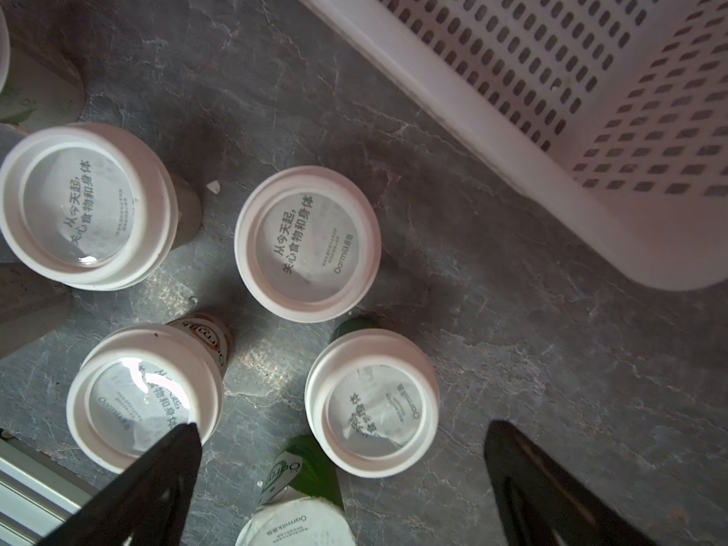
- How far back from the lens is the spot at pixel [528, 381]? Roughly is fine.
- 254 millimetres.
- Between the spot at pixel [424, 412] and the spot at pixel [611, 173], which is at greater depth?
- The spot at pixel [611, 173].
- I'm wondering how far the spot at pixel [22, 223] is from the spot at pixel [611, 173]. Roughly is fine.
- 304 millimetres.
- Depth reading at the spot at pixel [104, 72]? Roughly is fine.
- 181 millimetres.
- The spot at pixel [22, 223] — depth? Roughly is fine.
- 122 millimetres.
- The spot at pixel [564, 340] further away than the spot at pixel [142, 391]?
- Yep.
